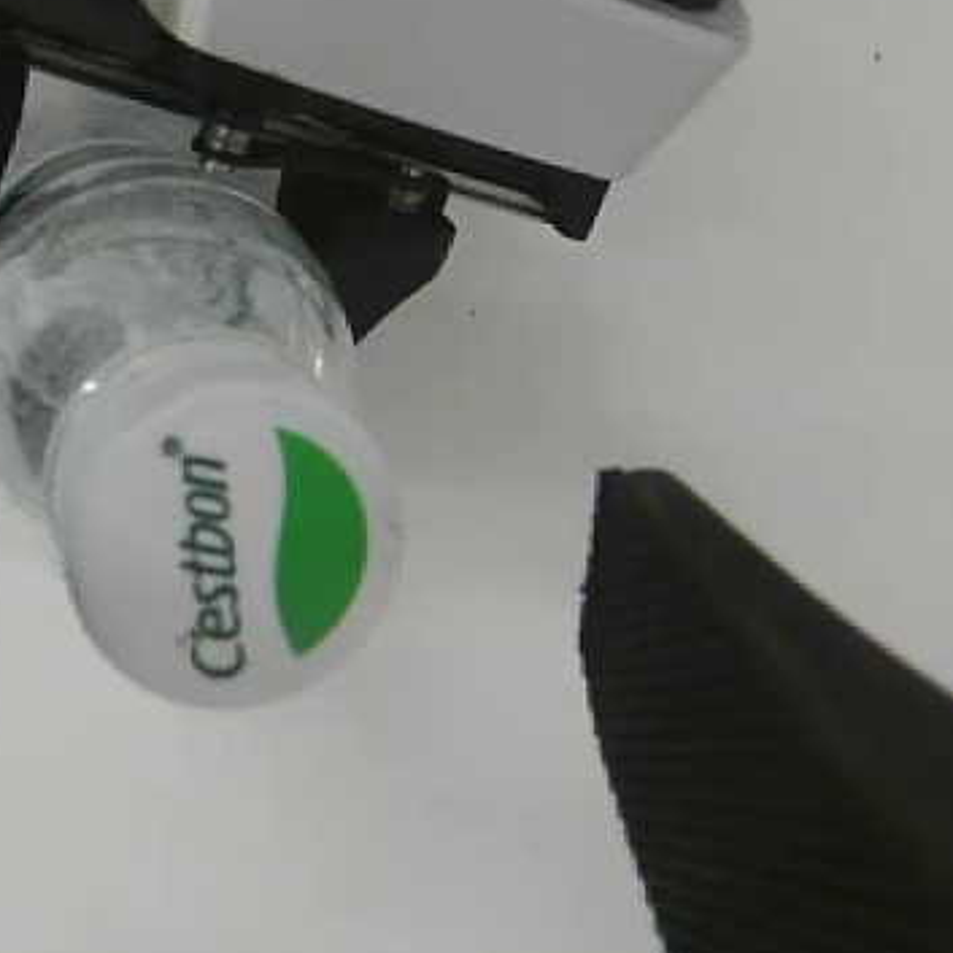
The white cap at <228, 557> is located 0.012 meters from the end effector's fingertips.
